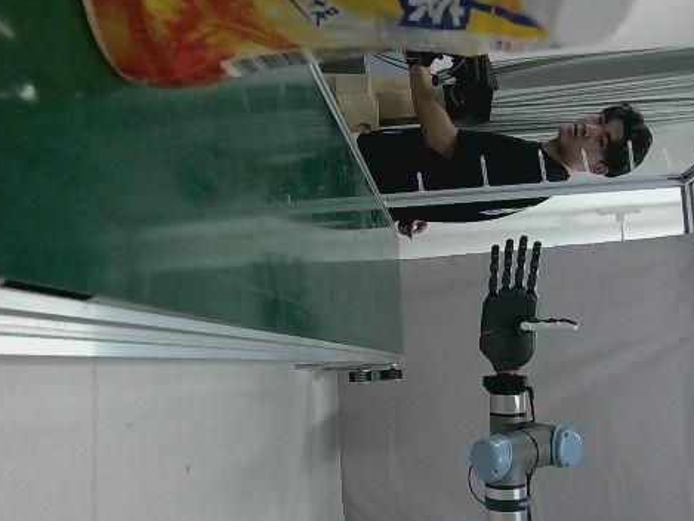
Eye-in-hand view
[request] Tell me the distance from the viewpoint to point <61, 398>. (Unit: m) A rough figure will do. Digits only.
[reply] 0.57
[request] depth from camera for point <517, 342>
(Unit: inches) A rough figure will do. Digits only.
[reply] 53
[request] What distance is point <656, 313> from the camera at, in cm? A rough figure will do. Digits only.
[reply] 166
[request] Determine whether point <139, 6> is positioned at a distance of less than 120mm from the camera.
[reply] no
